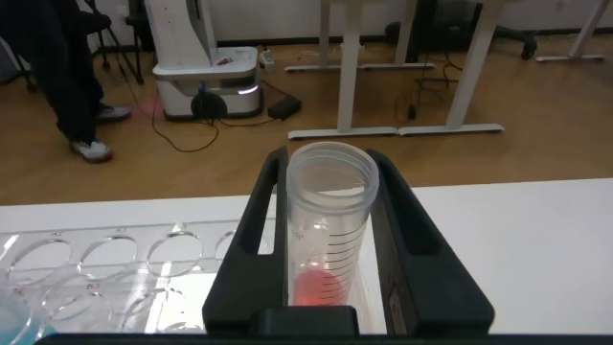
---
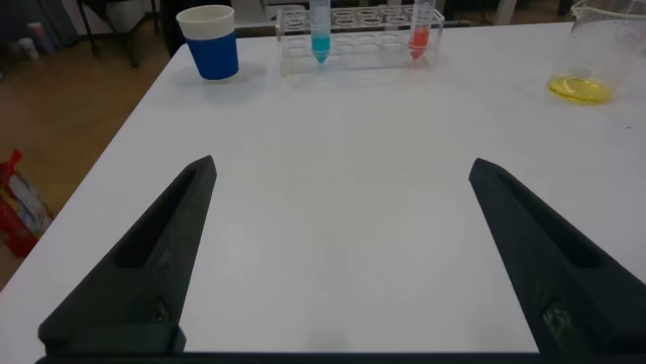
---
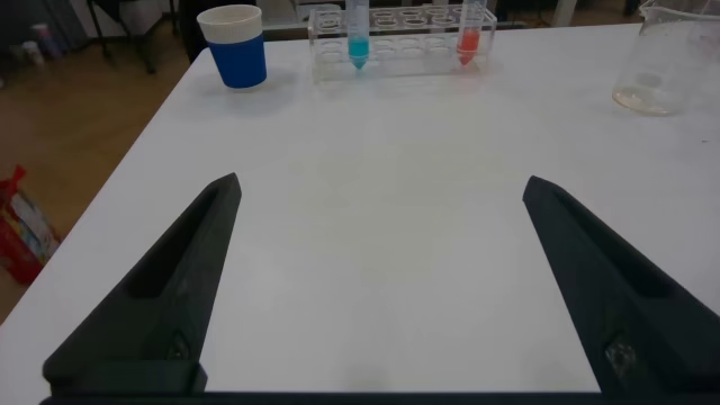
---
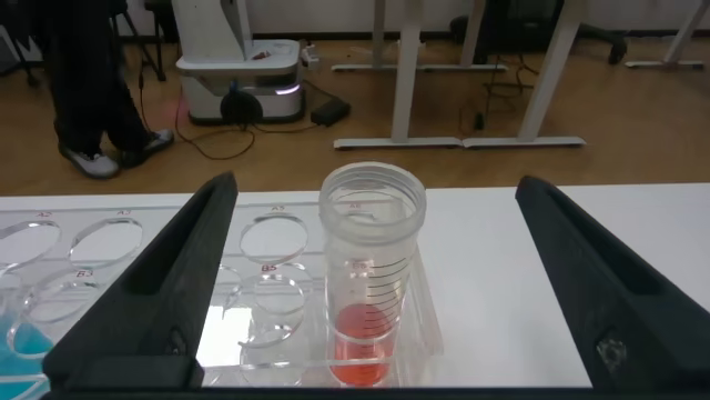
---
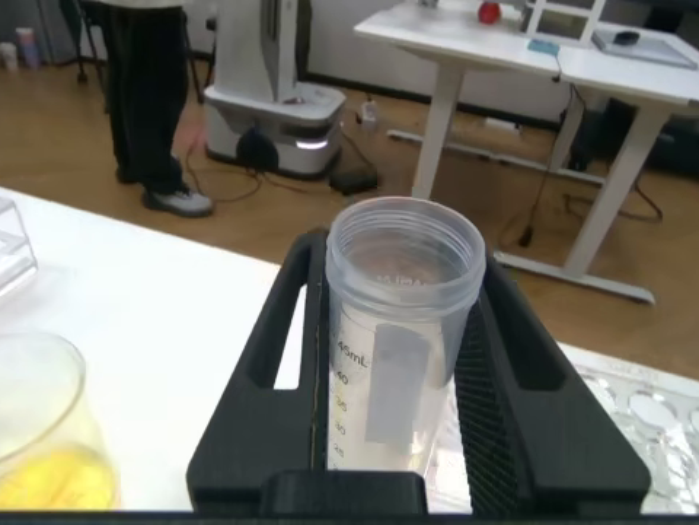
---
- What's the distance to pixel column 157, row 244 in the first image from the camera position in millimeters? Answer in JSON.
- {"result_mm": 179}
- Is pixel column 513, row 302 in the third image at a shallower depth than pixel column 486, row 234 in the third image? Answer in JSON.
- {"result": true}
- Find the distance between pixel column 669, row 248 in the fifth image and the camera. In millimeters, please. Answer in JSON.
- {"result_mm": 2003}
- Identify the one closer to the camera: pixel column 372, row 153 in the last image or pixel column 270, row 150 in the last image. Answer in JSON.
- {"result": "pixel column 270, row 150 in the last image"}
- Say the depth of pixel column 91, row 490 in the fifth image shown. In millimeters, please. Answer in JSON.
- {"result_mm": 254}
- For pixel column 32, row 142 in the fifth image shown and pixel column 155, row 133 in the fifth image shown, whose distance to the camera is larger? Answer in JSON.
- {"result": "pixel column 32, row 142 in the fifth image shown"}
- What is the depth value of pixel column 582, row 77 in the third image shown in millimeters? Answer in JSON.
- {"result_mm": 485}
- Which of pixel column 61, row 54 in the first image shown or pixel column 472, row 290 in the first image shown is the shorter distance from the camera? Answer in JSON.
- {"result": "pixel column 472, row 290 in the first image shown"}
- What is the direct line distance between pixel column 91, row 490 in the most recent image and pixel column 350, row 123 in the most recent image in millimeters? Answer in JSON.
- {"result_mm": 2642}
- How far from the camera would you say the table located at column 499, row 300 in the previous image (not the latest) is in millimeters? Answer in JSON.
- {"result_mm": 212}
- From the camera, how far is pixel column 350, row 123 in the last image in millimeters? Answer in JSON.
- {"result_mm": 2725}
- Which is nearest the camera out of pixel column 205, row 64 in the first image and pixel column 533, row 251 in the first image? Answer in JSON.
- {"result": "pixel column 533, row 251 in the first image"}
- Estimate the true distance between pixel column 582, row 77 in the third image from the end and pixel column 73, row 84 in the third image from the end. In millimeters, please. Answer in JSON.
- {"result_mm": 2751}
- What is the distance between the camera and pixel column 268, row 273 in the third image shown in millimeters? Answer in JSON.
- {"result_mm": 274}
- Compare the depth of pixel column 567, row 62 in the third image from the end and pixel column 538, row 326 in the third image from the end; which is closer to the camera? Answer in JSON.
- {"result": "pixel column 538, row 326 in the third image from the end"}
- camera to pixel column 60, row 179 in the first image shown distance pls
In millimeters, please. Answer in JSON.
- {"result_mm": 1441}
